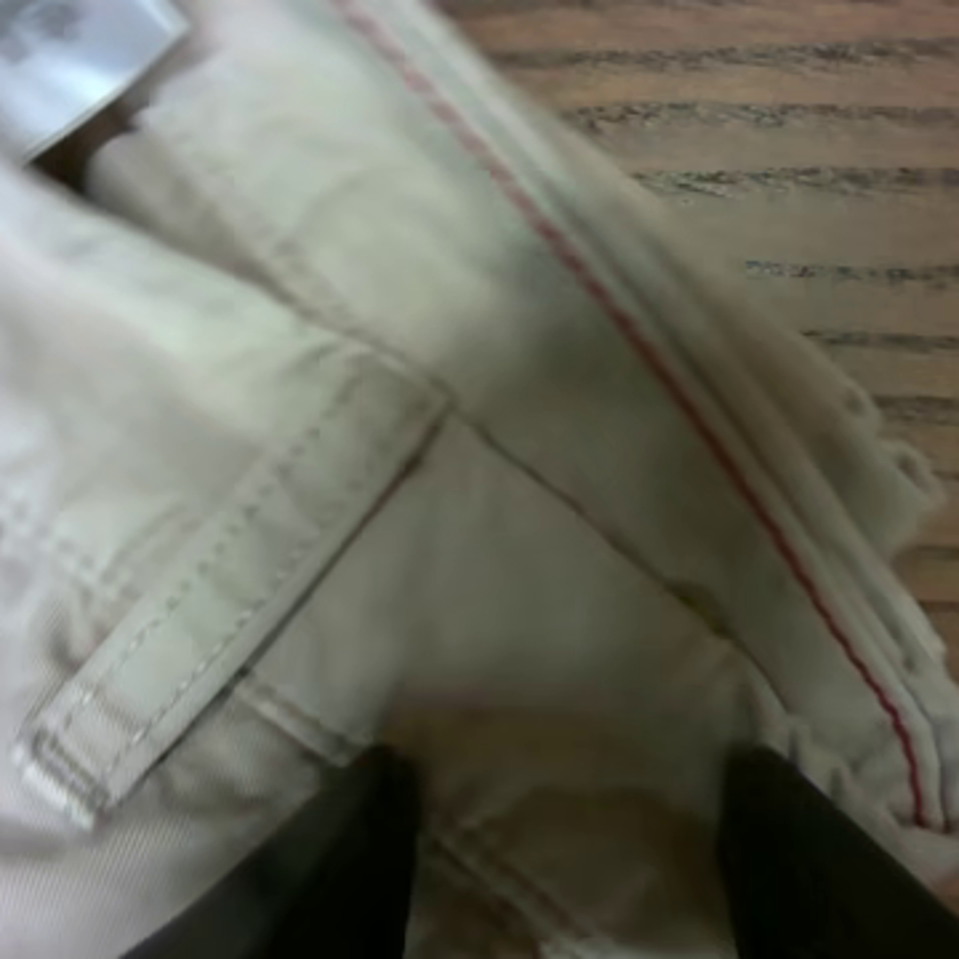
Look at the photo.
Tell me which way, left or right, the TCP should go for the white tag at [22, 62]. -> Left.
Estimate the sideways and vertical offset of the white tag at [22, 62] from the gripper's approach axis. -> 7.1 centimeters left / 7.4 centimeters up.
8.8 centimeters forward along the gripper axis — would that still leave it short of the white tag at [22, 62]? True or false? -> False.
